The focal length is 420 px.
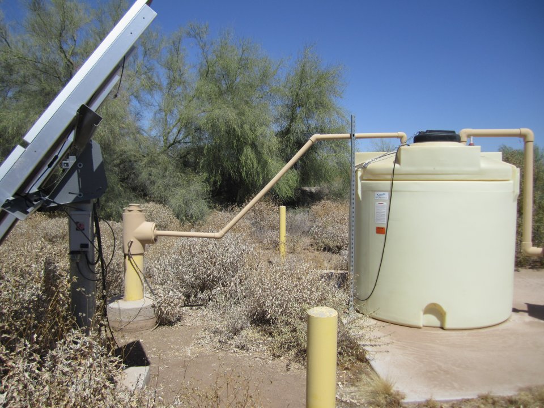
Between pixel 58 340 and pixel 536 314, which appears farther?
pixel 536 314

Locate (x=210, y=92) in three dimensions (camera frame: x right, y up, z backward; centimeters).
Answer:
(-230, 418, -1557)

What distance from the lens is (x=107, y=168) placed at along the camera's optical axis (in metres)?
13.6

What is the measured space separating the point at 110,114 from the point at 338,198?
30.0ft

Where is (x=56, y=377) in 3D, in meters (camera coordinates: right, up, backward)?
(-1.30, -1.04, -2.51)

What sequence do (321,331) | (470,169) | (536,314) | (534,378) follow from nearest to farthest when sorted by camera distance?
1. (321,331)
2. (534,378)
3. (470,169)
4. (536,314)

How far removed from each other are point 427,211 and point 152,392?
342 centimetres

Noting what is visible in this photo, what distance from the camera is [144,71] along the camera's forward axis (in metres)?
16.2

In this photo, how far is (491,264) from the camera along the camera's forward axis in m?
4.84

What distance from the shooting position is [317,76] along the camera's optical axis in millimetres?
16656

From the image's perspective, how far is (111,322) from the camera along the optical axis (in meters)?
4.75

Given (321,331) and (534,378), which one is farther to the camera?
(534,378)

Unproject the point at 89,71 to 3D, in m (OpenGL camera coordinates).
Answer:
(-1.09, 0.79, -2.50)

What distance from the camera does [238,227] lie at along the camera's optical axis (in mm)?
11133

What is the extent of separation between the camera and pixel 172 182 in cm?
1441

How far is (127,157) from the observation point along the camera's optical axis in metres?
14.4

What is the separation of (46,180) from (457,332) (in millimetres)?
4511

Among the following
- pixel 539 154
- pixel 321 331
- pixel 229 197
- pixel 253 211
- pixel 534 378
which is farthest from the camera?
pixel 539 154

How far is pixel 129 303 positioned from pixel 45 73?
37.1 ft

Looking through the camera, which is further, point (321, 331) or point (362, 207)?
point (362, 207)

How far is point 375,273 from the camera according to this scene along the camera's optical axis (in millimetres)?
5160

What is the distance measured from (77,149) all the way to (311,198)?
15145 mm

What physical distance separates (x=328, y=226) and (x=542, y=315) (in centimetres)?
661
